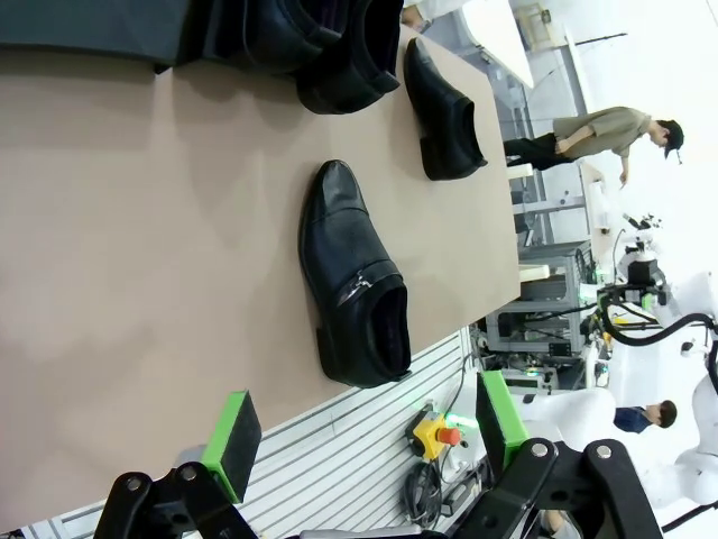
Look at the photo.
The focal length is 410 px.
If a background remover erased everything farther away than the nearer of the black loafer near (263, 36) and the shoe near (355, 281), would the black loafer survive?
yes
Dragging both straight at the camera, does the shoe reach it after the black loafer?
yes
